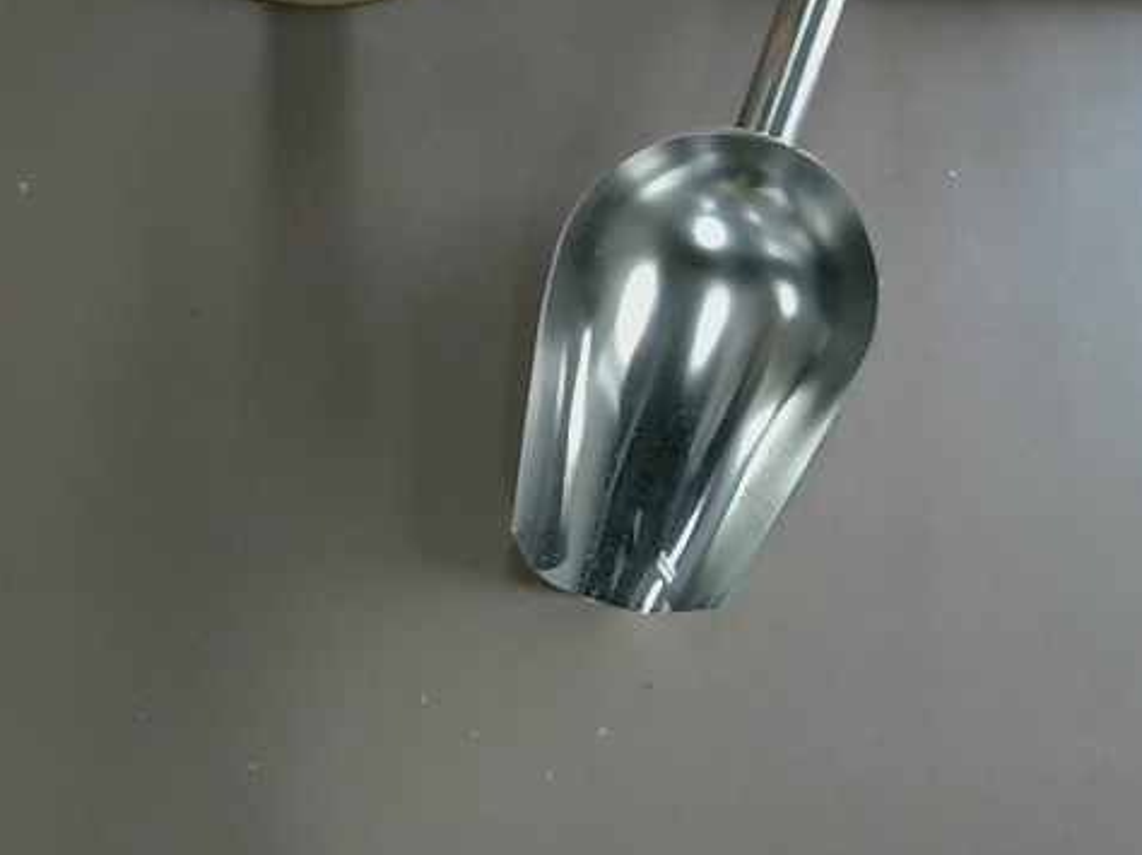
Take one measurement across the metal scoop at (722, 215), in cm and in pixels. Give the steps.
True span ≈ 8.4 cm
Edge pixels: (595, 184), (873, 253)
Apparent span = √((873 − 595)² + (253 − 184)²) = 286 px
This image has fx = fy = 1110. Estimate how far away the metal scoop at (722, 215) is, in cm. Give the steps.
Distance = focal length × true span ÷ apparent span = 1110 × 8.4 ÷ 286 = 32.6 cm
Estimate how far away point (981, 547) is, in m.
0.367
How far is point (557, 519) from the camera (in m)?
0.332
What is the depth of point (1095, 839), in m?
0.362
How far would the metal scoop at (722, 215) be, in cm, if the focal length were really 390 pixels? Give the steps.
Distance = focal length × true span ÷ apparent span = 390 × 8.4 ÷ 286 = 11.5 cm
